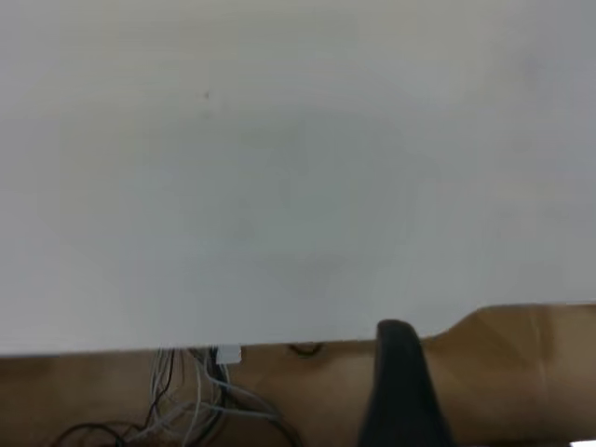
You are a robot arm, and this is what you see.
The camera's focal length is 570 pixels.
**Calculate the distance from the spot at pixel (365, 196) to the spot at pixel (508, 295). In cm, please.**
15.2 centimetres

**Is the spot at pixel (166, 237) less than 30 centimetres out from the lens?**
no

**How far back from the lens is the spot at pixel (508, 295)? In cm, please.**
49.7 centimetres

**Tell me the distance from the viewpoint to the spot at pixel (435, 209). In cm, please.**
51.6 centimetres

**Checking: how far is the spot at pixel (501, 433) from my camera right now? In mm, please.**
1407 millimetres

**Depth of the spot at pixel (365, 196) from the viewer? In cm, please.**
52.2 centimetres

